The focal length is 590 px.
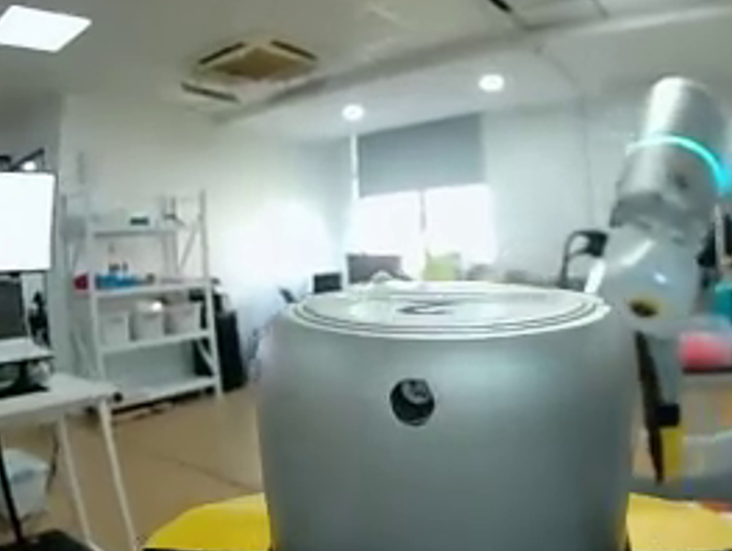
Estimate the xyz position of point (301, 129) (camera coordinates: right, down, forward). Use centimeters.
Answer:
(-65.8, -143.5, 572.3)

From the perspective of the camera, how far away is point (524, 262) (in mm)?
5100

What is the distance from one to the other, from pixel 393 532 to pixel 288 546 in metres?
0.02

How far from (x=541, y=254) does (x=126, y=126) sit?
3816 mm

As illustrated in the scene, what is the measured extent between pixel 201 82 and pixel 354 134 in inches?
75.74

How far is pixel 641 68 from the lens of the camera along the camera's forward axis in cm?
417.5

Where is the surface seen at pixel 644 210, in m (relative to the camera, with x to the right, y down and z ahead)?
(0.236, -0.055, 0.462)

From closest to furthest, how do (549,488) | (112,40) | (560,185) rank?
(549,488) < (112,40) < (560,185)

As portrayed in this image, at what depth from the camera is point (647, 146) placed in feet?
1.63

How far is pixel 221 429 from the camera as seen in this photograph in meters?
3.90

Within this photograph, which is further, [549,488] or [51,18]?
[51,18]

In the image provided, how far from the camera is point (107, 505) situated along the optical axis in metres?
2.54

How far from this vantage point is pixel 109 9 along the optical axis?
3004 mm

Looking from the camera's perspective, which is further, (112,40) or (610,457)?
(112,40)

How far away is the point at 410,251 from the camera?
558.0 cm

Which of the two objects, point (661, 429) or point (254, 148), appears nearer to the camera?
point (661, 429)

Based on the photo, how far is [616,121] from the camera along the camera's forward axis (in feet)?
15.32

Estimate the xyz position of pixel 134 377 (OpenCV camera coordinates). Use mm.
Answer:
(-1935, 844, 4602)

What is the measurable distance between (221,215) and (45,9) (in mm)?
2815

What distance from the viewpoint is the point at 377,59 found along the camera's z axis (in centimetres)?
436.9

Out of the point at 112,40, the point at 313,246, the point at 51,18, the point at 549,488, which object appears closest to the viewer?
the point at 549,488

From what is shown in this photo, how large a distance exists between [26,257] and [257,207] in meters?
3.83

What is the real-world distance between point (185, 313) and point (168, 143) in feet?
4.94
